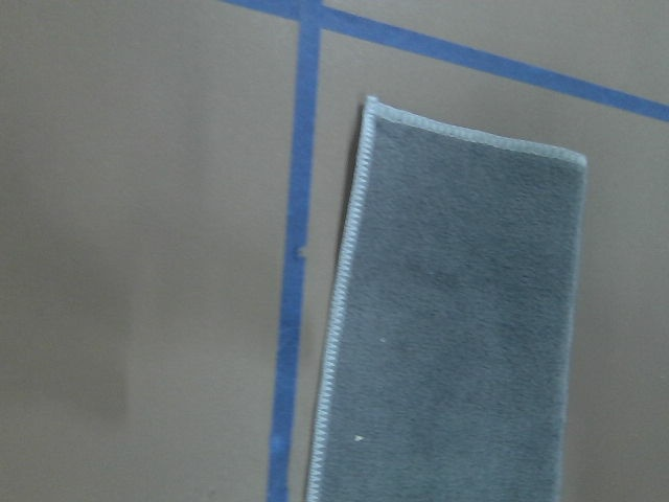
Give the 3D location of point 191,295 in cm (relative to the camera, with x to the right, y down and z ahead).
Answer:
(-5.7, 1.7, 19.5)

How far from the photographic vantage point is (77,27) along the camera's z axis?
178 mm

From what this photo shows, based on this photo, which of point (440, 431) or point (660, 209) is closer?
point (440, 431)

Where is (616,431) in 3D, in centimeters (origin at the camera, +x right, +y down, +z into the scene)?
(16.8, 10.6, 28.8)

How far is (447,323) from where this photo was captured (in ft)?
0.77

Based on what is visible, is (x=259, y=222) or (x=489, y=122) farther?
(x=489, y=122)

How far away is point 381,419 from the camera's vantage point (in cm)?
22.2

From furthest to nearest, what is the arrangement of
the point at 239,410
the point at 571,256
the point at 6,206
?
the point at 571,256 → the point at 239,410 → the point at 6,206

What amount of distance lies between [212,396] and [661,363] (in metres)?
0.27

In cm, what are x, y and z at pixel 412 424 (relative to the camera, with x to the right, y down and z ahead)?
(3.6, 8.0, 22.6)

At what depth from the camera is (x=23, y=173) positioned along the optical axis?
17.3 centimetres

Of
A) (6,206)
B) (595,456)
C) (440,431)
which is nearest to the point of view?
(6,206)

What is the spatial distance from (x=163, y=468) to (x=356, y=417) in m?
0.08

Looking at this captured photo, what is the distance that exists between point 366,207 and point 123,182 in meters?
0.10

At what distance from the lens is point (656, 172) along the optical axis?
297mm

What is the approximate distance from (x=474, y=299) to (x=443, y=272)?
0.074 feet

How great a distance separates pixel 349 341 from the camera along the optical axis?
8.61 inches

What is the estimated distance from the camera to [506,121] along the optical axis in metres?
0.25

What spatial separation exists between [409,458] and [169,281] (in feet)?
0.44

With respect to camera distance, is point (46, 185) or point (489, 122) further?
point (489, 122)

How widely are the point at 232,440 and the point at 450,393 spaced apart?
0.10 metres

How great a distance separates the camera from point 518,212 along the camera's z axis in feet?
0.81

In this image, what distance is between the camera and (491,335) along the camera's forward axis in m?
0.24
